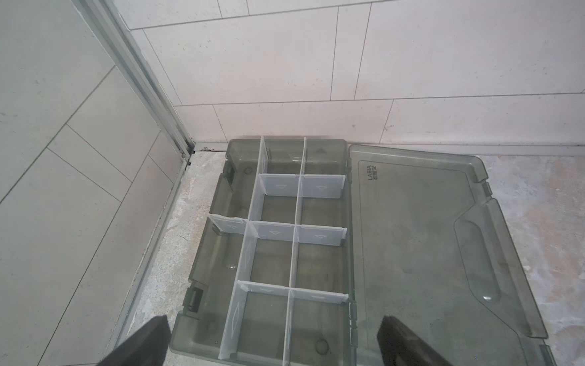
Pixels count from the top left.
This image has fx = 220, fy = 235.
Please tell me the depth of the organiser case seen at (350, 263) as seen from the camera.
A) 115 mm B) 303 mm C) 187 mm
B
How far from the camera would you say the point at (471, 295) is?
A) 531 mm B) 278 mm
B
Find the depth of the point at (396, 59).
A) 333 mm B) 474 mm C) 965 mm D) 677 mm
A
